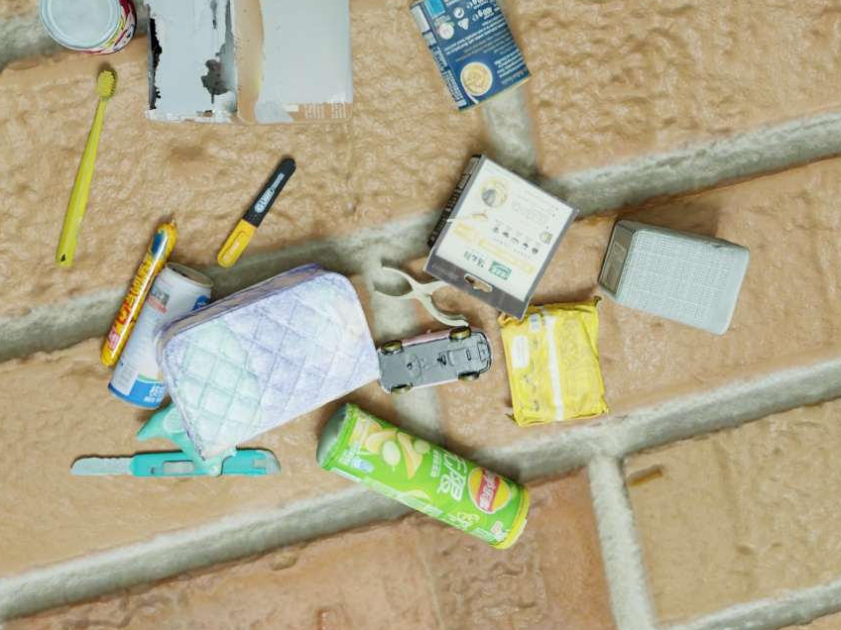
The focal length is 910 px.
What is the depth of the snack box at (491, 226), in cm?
89.3
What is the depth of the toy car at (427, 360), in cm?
92.2
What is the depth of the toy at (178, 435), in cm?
90.6
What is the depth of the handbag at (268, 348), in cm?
86.0
